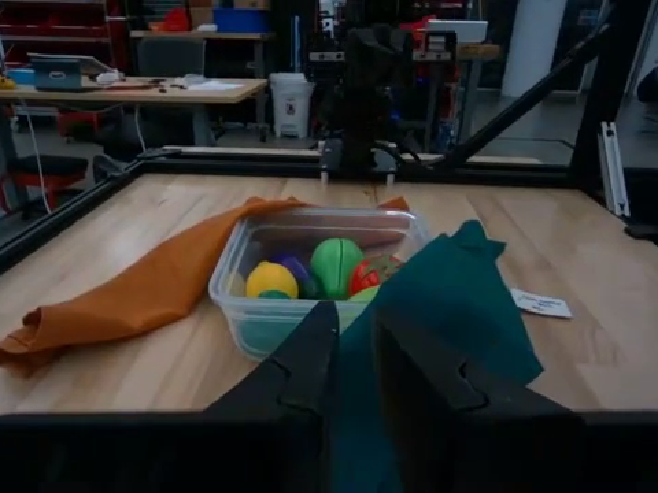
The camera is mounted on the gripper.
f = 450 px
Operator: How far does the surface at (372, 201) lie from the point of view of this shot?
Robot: About 65.9 cm
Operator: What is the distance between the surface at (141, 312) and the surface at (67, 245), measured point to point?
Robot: About 20.9 cm
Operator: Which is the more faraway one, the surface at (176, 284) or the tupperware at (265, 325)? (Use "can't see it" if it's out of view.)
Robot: The surface at (176, 284)
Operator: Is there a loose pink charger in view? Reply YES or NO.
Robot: NO
